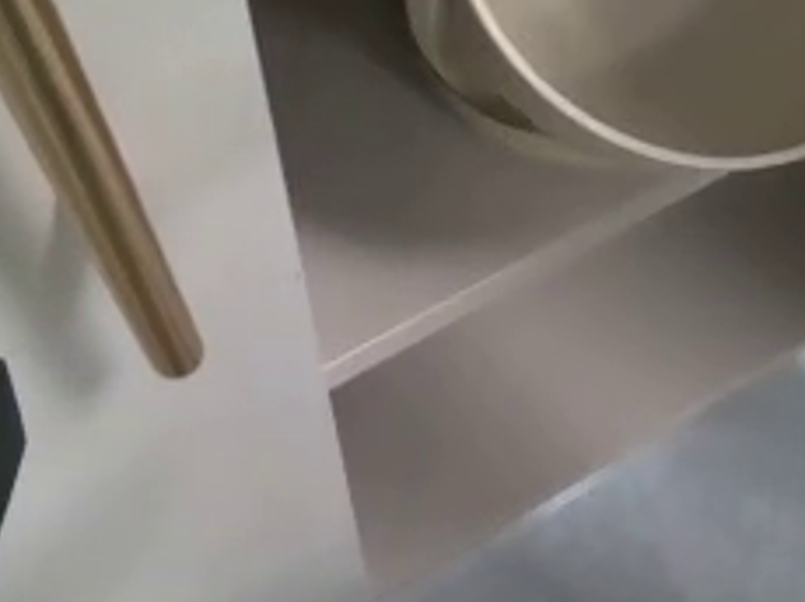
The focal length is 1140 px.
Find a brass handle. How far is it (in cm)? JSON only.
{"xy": [89, 183], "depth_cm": 17.4}
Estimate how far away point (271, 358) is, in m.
0.319
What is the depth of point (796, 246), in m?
0.701
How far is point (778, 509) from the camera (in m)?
0.798
